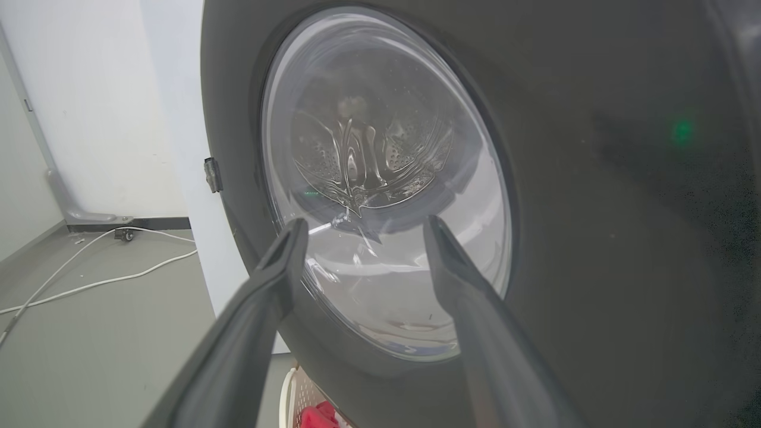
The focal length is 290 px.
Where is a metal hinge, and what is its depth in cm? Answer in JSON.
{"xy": [210, 164], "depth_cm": 38.3}
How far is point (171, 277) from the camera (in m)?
0.85
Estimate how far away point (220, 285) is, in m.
0.51
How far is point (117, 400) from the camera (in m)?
0.53
